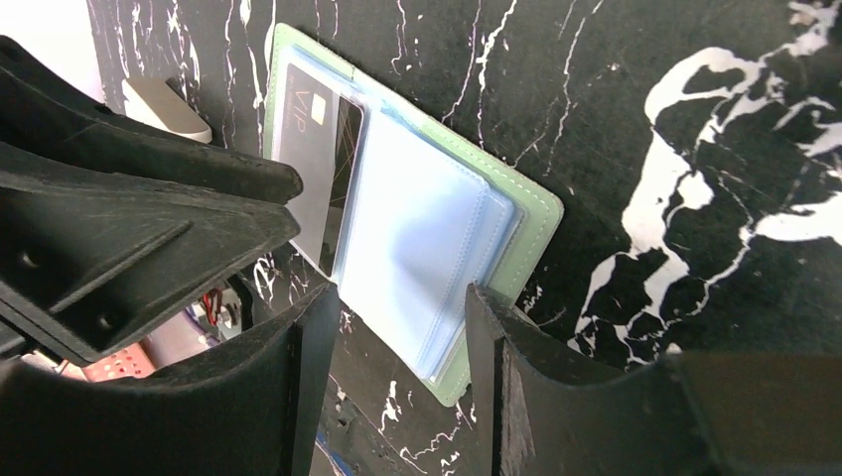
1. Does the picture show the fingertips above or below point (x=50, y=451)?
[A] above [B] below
A
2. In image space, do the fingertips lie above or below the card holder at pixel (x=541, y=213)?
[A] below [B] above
A
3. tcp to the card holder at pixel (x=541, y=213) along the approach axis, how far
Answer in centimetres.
0.7 centimetres
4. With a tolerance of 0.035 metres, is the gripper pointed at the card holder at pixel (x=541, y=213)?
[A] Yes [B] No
B
